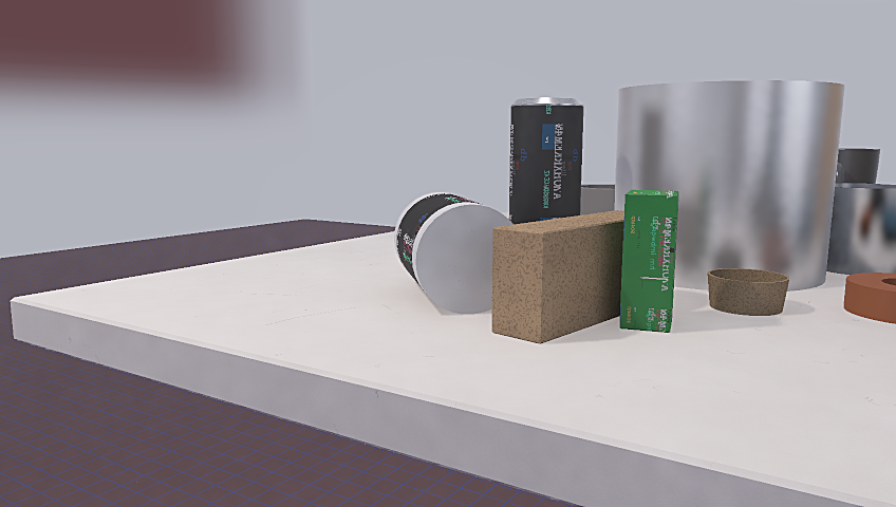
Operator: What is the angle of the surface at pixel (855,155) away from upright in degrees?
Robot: around 1°
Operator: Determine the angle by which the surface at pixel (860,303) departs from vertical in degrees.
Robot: around 0°
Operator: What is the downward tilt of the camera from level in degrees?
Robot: around 9°
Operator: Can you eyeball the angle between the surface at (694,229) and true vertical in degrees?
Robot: around 1°
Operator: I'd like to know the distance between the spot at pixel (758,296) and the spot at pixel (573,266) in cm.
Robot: around 12.8 centimeters
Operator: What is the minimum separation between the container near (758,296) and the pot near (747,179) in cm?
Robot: around 2.5 centimeters
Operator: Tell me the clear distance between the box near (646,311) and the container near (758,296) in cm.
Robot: around 4.3 centimeters
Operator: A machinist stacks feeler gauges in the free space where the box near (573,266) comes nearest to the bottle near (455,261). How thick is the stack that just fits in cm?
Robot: around 1.6 centimeters
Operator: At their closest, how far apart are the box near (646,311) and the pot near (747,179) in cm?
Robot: around 10.1 centimeters
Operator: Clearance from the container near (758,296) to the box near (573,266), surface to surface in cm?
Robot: around 3.0 centimeters
